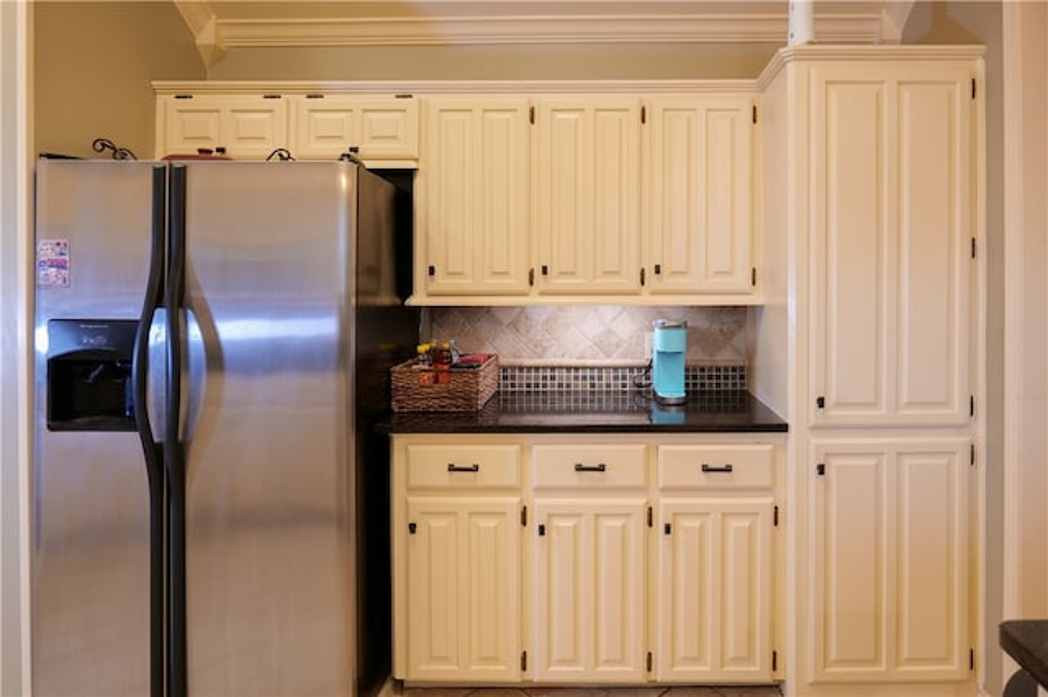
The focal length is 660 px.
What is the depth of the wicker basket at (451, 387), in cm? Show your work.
Endpoints: (390, 384), (498, 381)
Actual span ≈ 38.5 cm
Apparent span = √((498 − 390)² + (384 − 381)²) = 108 px
Depth = focal length × actual span ÷ apparent span = 660 × 38.5 ÷ 108 = 235.3 cm
